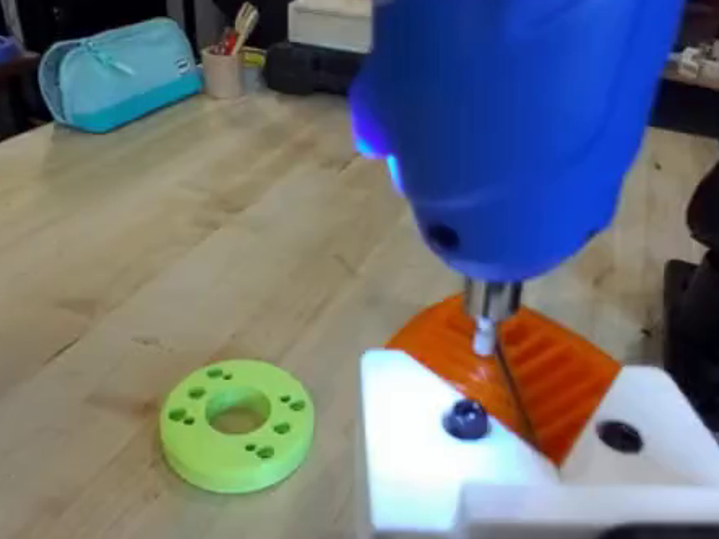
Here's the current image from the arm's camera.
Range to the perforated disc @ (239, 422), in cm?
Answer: Somewhere near 38.0 cm.
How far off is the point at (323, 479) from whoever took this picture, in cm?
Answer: Approximately 36.1 cm.
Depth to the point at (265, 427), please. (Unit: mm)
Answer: I'd say 358 mm.
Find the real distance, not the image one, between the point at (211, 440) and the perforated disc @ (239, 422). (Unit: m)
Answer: It comes to 0.034 m.
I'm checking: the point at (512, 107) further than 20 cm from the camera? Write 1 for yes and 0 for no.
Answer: 0
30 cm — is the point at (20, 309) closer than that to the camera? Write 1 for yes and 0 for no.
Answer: 0
